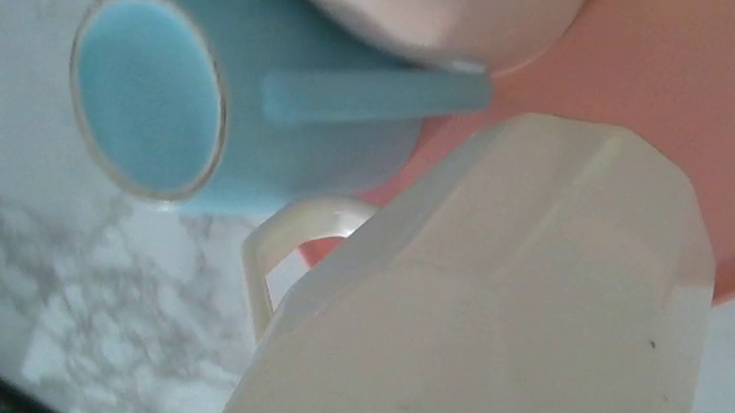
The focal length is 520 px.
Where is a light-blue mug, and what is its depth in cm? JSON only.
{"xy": [174, 90], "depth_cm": 13.8}
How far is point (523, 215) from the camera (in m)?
0.087
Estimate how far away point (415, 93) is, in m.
0.157
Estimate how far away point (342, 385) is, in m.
0.062
